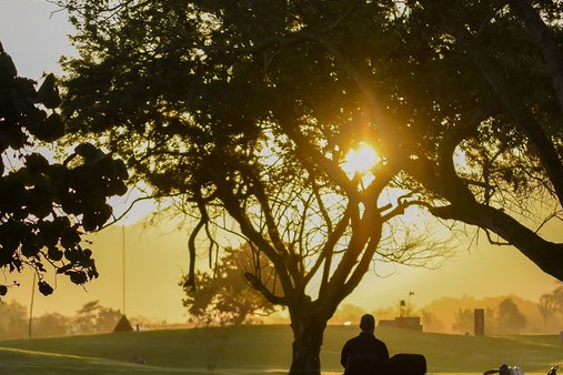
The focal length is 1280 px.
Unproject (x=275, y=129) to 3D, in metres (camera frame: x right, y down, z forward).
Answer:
(-0.13, -1.38, 30.44)

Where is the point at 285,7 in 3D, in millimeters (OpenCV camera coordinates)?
(82, -3417, 24466)

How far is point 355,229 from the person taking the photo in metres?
33.4

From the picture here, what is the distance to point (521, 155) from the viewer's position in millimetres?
30725

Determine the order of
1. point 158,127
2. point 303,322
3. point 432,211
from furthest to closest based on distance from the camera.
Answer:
1. point 303,322
2. point 158,127
3. point 432,211

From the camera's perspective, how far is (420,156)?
76.2 ft

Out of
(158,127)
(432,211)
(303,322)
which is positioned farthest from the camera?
(303,322)

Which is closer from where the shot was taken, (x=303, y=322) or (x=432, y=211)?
(x=432, y=211)

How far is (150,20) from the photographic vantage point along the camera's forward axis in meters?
25.8

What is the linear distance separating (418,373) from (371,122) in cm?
995

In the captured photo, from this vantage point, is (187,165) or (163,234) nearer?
(187,165)

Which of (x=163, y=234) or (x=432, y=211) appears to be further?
(x=163, y=234)

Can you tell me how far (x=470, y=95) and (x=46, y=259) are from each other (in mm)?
14271

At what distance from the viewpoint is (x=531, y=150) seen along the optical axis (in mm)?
28253

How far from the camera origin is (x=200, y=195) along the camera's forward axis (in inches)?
1306

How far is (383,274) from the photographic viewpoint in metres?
41.5

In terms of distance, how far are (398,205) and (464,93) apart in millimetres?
9542

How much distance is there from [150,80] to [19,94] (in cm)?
1337

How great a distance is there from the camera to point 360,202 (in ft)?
106

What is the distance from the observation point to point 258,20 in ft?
81.4

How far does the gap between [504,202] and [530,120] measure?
10.3 m

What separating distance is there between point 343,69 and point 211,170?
22.8 feet

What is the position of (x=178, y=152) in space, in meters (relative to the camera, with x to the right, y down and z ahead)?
(-2.56, -0.86, 31.77)
